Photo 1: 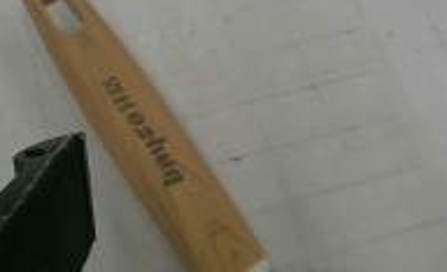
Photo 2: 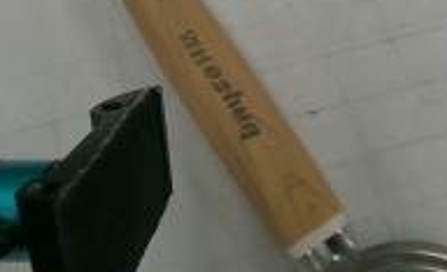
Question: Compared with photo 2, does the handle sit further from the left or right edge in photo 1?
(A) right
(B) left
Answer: (A)

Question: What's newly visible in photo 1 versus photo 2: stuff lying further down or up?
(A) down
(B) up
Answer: (B)

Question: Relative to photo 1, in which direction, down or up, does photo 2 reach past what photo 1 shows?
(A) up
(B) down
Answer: (B)

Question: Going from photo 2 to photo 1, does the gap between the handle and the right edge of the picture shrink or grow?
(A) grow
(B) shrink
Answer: (A)

